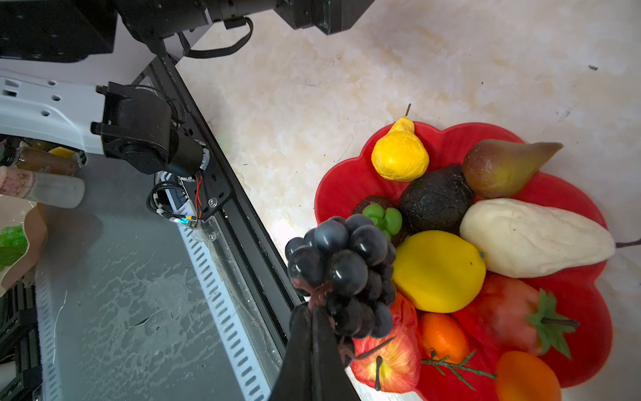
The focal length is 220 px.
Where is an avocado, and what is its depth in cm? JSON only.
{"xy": [433, 201], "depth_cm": 21.7}
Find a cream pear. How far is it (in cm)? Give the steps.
Position in the image: (534, 239)
Endpoints: (529, 277), (544, 206)
Span in pixels = sqrt((544 - 529)^2 + (277 - 206)^2) = 73 px
Real span ≈ 5.5 cm
Depth = focal length * real span / span in pixels = 220 * 5.5 / 73 = 16.6 cm
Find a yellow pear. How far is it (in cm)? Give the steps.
Position in the image: (398, 155)
Endpoints: (387, 132), (410, 180)
Span in pixels = sqrt((410 - 387)^2 + (180 - 132)^2) = 53 px
Real span ≈ 5.1 cm
Depth = focal length * real span / span in pixels = 220 * 5.1 / 53 = 21.2 cm
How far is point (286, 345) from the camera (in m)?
0.29
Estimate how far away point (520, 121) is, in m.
0.26
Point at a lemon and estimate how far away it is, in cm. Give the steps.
Position in the image: (438, 270)
Endpoints: (430, 311), (446, 232)
Span in pixels = sqrt((446 - 430)^2 + (311 - 232)^2) = 81 px
Real span ≈ 6.9 cm
Depth = focal length * real span / span in pixels = 220 * 6.9 / 81 = 18.7 cm
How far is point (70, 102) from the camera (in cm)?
23.9
